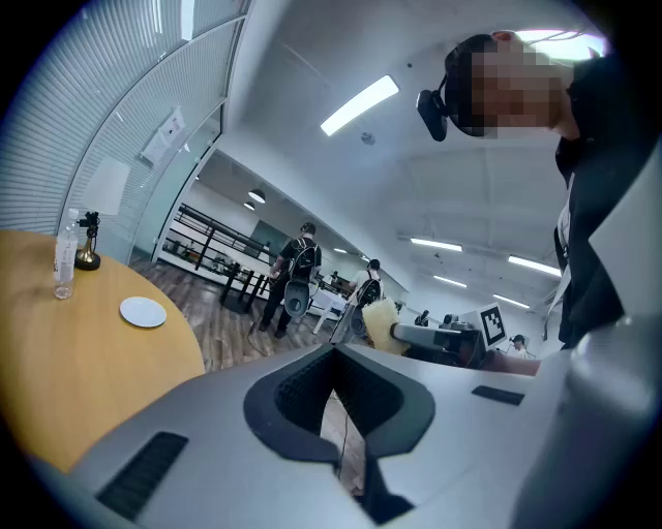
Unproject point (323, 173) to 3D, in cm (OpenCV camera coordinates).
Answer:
(-16.7, -202.5, 309.0)

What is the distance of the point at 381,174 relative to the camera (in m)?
2.627

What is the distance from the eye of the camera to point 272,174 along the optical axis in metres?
2.616

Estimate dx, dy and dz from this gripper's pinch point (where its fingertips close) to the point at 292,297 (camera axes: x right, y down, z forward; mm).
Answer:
(-538, 367, 1975)

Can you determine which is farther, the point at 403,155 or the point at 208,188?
the point at 208,188

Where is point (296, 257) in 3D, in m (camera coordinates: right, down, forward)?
(-0.460, -0.115, 2.046)

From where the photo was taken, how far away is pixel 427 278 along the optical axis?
4.979 metres

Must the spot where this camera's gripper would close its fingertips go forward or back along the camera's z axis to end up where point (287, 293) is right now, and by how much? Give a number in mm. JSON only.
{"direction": "forward", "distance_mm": 1945}

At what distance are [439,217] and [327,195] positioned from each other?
2494 mm

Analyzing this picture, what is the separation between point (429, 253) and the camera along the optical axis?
4064 millimetres

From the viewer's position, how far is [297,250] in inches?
81.04

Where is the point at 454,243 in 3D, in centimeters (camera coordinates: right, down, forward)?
(286.2, -53.7, 306.4)

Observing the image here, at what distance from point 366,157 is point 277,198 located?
2585 mm

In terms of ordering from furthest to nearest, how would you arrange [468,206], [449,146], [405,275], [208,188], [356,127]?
1. [405,275]
2. [208,188]
3. [468,206]
4. [356,127]
5. [449,146]

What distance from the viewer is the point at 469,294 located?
4118 mm

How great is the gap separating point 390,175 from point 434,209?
46.08 inches

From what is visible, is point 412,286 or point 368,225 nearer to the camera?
point 368,225

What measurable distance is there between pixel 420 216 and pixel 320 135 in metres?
2.626

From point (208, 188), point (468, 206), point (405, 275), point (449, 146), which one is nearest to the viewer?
point (449, 146)

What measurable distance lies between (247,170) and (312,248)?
2.012m

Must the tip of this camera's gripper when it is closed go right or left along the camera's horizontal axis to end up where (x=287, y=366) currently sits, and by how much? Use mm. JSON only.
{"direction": "left", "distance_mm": 32}

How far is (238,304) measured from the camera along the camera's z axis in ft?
7.961

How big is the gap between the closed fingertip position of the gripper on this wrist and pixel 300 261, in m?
2.009

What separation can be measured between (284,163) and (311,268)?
2.203m

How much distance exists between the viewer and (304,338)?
2.582m

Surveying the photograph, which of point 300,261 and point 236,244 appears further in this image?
point 236,244

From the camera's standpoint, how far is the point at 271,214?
4444mm
